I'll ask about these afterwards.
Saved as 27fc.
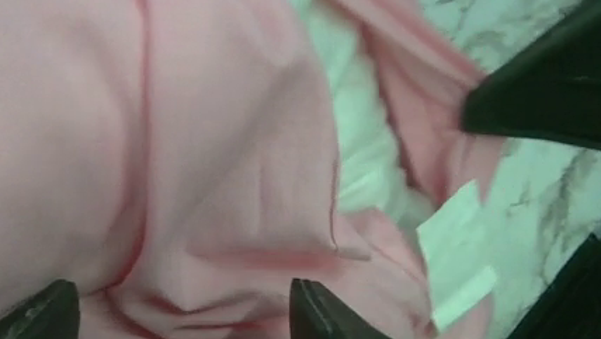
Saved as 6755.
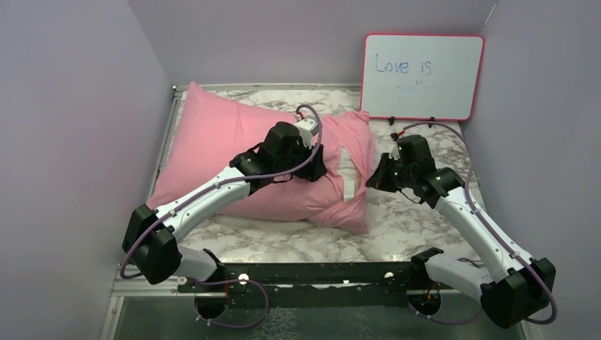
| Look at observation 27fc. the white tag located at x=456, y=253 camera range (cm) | 23.4 |
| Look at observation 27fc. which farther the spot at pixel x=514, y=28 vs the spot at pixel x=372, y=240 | spot at pixel x=514, y=28 |
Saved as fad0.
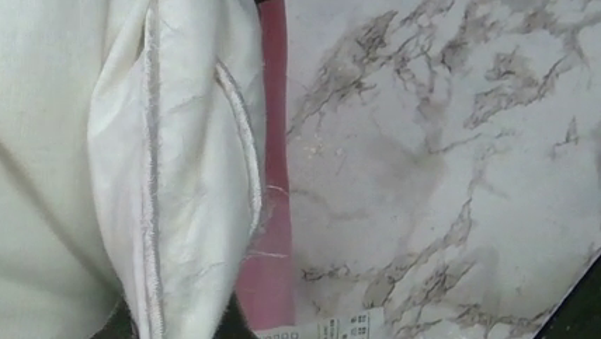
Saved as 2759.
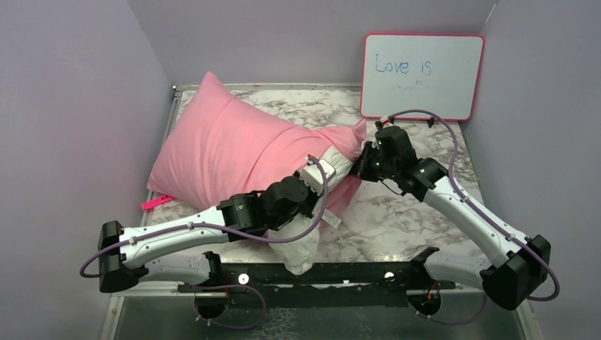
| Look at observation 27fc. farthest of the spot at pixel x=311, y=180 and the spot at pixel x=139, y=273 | spot at pixel x=311, y=180 |
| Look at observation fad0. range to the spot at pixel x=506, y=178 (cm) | 41.9 |
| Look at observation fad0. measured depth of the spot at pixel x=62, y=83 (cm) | 12.9 |
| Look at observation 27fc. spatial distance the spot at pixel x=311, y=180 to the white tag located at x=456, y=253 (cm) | 8.0 |
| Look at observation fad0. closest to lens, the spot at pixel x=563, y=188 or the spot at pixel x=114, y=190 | spot at pixel x=114, y=190 |
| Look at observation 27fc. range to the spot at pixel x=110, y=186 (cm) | 15.6 |
